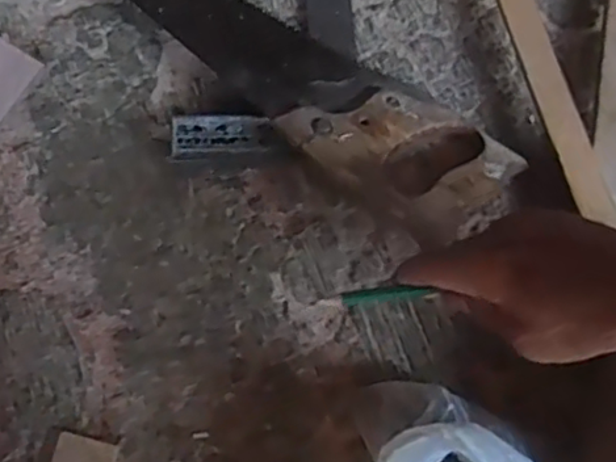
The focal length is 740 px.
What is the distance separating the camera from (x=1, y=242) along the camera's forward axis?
0.55 m

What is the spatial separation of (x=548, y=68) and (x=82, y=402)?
17.08 inches

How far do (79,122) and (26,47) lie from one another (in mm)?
86

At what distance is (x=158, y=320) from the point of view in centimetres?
54.4

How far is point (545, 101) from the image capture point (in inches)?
23.19

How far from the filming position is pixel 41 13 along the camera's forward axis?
0.61m

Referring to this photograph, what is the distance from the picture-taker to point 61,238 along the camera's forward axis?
555 millimetres

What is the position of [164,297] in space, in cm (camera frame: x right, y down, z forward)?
(-10.8, 4.8, 54.9)

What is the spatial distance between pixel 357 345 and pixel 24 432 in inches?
9.59

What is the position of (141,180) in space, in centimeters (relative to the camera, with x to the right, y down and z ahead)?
(-13.4, -4.1, 57.6)

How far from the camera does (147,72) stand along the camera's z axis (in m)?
0.60

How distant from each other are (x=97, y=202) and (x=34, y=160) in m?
0.06

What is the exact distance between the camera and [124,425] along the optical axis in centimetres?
52.1

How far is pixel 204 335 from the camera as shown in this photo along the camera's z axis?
54.5 centimetres

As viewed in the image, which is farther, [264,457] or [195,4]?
[195,4]

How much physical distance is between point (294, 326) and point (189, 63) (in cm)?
23.8

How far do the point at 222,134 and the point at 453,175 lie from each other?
179 millimetres

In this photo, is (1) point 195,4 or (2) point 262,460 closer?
(2) point 262,460

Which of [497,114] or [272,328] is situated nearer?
[272,328]

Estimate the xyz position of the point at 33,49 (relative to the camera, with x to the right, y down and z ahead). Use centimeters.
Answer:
(-23.3, -15.4, 59.7)

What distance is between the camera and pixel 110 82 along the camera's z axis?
596 mm
